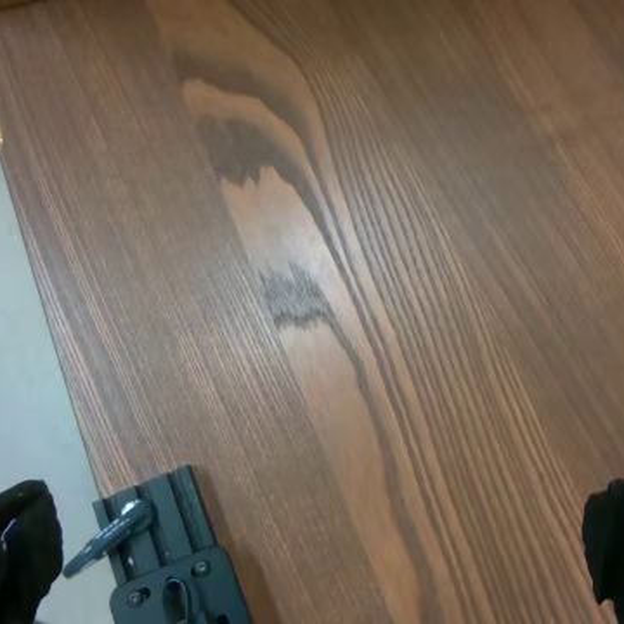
Need to align with the black clamp at x=169, y=560: what's my horizontal and vertical correction? Reply in plain English.
=> Move the gripper 9.8 cm to the left and 20.8 cm down.
How much farther forward along the tool axis is the black clamp at x=169, y=560 than the fingertips? Reply in plain English.
=> Close to 16.5 cm.
